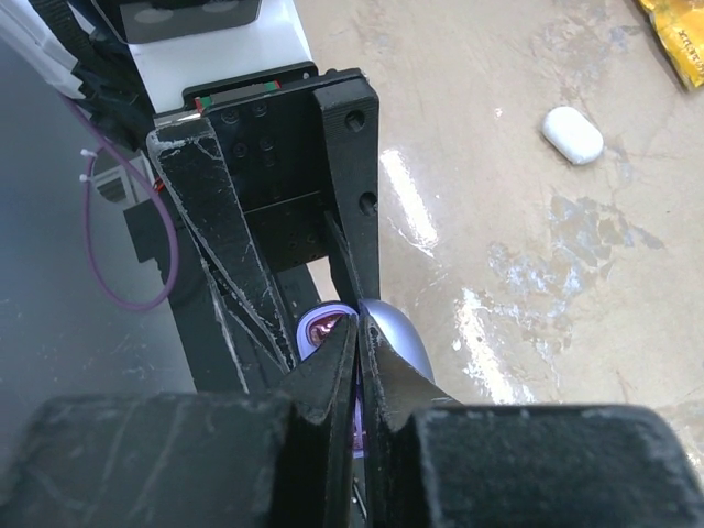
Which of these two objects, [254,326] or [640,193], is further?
[640,193]

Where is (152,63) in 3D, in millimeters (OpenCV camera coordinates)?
(-69, -69, 142)

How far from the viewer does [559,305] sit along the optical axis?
42.6 centimetres

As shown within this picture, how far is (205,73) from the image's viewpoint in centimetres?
14.9

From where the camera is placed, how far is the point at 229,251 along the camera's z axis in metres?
0.157

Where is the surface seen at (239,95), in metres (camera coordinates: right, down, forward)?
(-0.042, -0.060, 0.147)

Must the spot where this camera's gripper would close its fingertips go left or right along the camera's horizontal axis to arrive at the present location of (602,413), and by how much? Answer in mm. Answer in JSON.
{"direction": "right", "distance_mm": 20}

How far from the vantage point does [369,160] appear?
16.3 centimetres

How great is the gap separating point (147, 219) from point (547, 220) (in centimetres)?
42.8

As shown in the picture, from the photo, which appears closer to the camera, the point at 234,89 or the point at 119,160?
the point at 234,89

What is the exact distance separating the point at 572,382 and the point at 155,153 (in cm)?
41.0

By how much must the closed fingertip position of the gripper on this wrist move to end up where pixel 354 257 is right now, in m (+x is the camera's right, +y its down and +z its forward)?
(-0.001, -0.023, 0.022)

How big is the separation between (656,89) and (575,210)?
0.166 metres

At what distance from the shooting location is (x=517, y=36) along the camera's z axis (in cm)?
48.9

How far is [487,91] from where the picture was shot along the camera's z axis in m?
0.478

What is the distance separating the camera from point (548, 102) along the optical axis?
469 mm

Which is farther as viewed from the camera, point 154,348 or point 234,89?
point 154,348

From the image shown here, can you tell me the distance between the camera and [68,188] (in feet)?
1.620

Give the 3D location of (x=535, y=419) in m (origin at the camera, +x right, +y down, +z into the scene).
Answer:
(0.013, 0.011, 0.033)

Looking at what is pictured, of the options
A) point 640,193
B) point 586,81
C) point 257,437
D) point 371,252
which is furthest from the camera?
point 586,81

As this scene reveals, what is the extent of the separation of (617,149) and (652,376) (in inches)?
9.20

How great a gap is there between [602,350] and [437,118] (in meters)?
0.294

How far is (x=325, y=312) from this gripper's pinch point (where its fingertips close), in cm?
2.1

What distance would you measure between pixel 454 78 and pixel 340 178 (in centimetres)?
38.8

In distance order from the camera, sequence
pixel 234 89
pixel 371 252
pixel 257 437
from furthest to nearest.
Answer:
1. pixel 371 252
2. pixel 234 89
3. pixel 257 437

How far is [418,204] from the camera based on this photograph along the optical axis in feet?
1.508

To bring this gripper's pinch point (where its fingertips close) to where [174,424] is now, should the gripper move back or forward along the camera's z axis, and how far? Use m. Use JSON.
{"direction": "back", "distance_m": 0.117}
